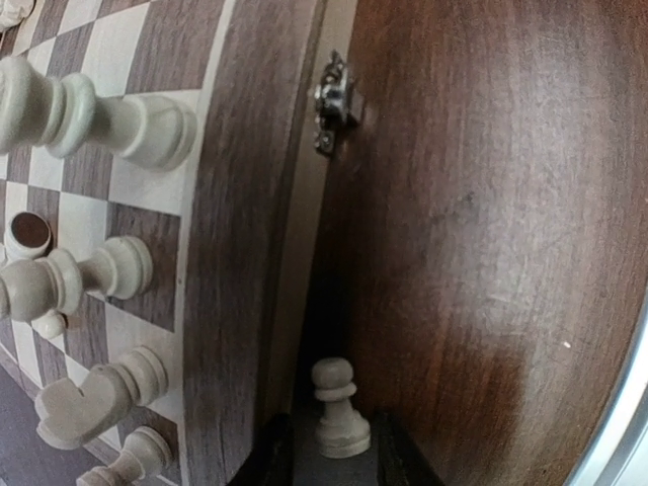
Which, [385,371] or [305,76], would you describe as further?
[385,371]

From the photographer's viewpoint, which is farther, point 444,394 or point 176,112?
point 444,394

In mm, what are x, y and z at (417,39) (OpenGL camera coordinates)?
(22, 57, -77)

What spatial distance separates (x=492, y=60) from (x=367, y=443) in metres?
0.113

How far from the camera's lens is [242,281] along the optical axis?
0.238 ft

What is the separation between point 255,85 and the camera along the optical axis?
0.217 ft

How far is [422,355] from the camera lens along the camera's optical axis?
0.285 ft

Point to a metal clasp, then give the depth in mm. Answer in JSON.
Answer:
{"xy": [329, 101], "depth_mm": 70}

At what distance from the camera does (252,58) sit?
66mm

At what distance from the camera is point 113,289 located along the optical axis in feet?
0.230

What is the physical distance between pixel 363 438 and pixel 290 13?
0.112 m

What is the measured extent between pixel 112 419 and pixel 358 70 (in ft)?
0.358

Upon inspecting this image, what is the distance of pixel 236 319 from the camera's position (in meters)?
0.074

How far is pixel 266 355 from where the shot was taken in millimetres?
76

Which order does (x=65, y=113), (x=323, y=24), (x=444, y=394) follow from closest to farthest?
1. (x=65, y=113)
2. (x=323, y=24)
3. (x=444, y=394)

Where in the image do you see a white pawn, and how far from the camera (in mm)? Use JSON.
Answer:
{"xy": [339, 410], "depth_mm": 90}

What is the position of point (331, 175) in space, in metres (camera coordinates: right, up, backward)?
(0.000, 0.020, -0.088)

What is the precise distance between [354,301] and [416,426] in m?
0.042

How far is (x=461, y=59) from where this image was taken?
7.5cm
